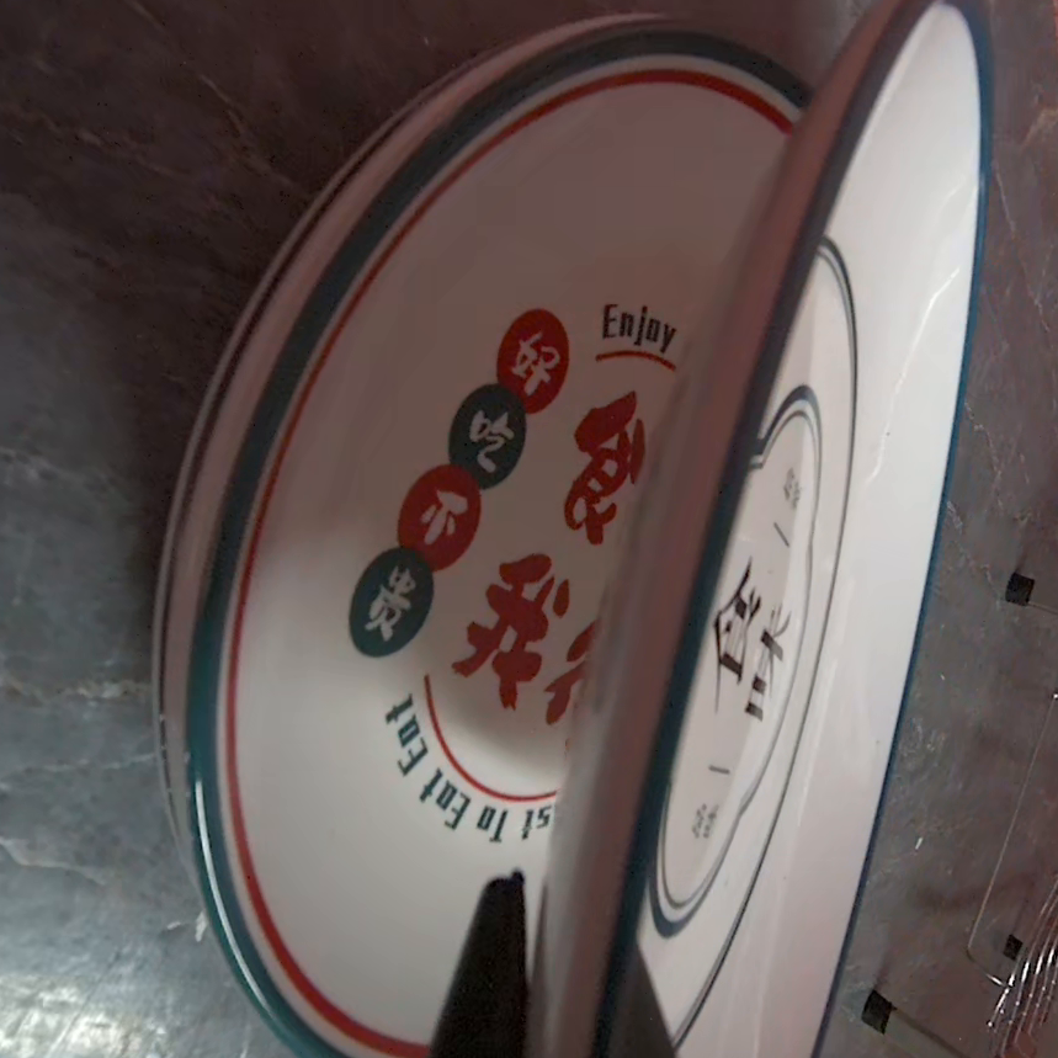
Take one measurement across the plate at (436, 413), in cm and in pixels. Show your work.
Physical size ≈ 14.3 cm
Edges: (250, 995), (579, 27)
Apparent size = √((579 − 250)² + (995 − 27)²) = 1022 px
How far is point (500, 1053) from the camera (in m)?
0.069
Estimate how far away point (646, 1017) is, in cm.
7.2
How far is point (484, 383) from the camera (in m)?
0.147
